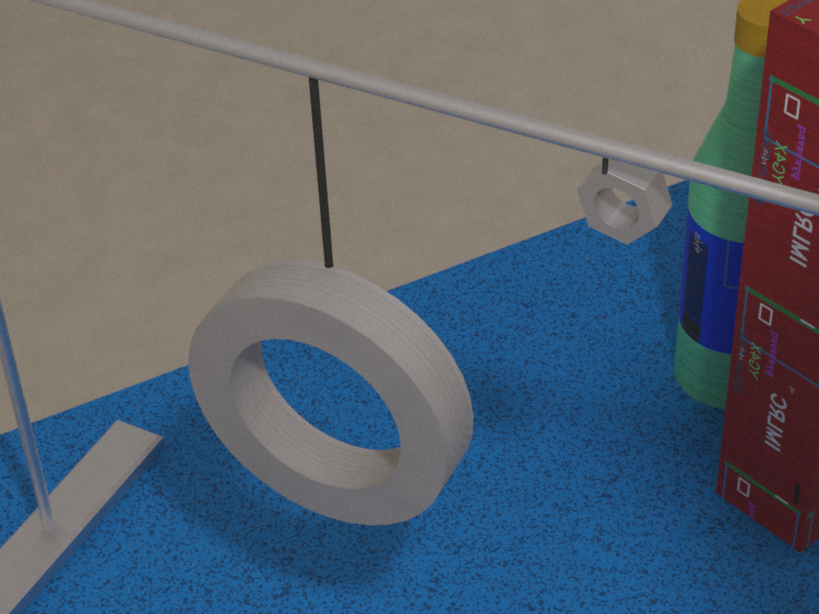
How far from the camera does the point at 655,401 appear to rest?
0.964 metres

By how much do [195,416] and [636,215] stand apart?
429 millimetres

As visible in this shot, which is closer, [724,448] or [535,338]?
[724,448]

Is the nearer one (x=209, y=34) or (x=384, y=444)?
(x=209, y=34)

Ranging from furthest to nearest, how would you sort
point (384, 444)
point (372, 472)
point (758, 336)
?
1. point (384, 444)
2. point (758, 336)
3. point (372, 472)

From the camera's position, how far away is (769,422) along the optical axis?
0.849m

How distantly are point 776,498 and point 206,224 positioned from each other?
67.18 inches

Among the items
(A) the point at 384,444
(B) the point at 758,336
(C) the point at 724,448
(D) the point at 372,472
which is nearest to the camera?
(D) the point at 372,472

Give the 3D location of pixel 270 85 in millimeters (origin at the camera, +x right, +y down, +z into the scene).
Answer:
(-215, -344, 2760)

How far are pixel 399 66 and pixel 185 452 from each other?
1900mm

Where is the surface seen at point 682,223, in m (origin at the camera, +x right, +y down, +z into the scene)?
(0.166, -0.051, 1.081)

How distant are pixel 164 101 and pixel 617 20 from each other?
0.739 m

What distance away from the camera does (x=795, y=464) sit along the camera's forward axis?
84.9cm

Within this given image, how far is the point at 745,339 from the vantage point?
32.86 inches

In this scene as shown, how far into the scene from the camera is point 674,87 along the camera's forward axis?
2718 millimetres

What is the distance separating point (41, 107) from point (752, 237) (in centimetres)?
208.7

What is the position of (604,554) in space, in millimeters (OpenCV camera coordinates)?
(97, 123, 883)

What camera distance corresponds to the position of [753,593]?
2.827ft

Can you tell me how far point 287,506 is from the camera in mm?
916

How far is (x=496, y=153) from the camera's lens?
260.4 cm

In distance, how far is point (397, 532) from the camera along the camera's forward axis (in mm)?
899

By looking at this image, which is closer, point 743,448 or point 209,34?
point 209,34

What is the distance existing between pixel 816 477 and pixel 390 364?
28.4cm
